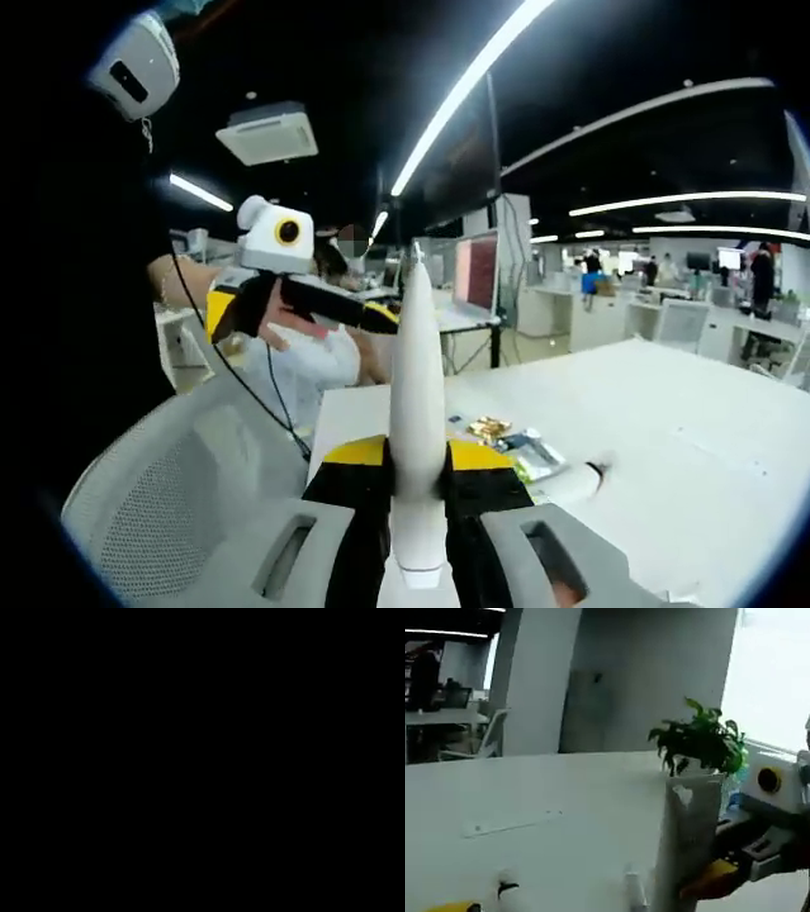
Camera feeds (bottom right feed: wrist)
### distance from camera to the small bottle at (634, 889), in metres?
The distance from the camera to the small bottle at (634, 889) is 0.404m.

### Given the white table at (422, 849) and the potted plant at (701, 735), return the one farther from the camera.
Comparing the white table at (422, 849) with the potted plant at (701, 735), the object at greater depth is the potted plant.

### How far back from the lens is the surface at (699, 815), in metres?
The estimated depth of the surface at (699, 815) from the camera is 0.177m.

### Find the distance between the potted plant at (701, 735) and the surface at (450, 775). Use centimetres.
The segment joining the potted plant at (701, 735) and the surface at (450, 775) has a length of 94.1cm.

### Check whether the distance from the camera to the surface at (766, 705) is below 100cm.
no

